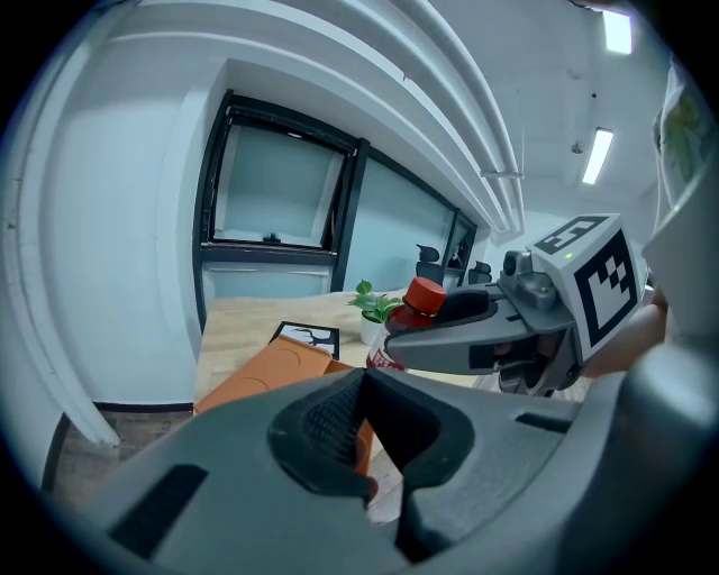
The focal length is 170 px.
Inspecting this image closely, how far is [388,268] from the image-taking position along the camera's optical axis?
1.72m

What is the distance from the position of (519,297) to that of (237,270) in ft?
3.94

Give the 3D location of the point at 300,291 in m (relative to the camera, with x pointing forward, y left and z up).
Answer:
(1.221, 0.453, -0.031)

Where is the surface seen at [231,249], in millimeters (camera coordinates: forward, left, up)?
(815, 733, 213)

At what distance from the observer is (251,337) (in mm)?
453

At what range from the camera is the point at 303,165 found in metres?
1.00

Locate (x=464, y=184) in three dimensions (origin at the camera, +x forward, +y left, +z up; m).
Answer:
(1.552, -1.146, 1.145)

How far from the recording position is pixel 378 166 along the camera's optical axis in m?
1.25

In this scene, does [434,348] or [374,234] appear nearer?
[434,348]

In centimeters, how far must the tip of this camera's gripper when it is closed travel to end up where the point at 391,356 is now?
2.1

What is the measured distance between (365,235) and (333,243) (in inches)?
13.52

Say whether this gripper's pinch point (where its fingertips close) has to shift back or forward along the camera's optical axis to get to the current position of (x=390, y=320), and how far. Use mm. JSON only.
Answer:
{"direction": "forward", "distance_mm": 35}

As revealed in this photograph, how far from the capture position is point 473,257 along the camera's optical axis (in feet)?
9.00

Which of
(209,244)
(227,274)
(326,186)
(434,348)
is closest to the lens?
(434,348)

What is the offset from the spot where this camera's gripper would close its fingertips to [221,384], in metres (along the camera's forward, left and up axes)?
(0.107, 0.245, -0.112)

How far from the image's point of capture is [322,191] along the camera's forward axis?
116.3 cm

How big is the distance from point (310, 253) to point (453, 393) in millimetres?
1156

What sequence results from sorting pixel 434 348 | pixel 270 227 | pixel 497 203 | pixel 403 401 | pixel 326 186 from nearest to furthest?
pixel 403 401 < pixel 434 348 < pixel 270 227 < pixel 326 186 < pixel 497 203

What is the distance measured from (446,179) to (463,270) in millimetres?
1991

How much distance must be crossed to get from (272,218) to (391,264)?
1173mm

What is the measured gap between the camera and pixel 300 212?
1151mm

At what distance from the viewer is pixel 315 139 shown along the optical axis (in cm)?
85.6

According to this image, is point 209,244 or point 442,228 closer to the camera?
point 209,244

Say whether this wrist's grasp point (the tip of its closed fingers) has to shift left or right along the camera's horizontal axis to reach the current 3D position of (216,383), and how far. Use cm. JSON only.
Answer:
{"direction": "left", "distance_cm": 32.6}

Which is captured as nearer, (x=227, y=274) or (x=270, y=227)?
(x=227, y=274)

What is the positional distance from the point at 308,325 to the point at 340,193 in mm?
989

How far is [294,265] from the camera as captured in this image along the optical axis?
1.12 metres
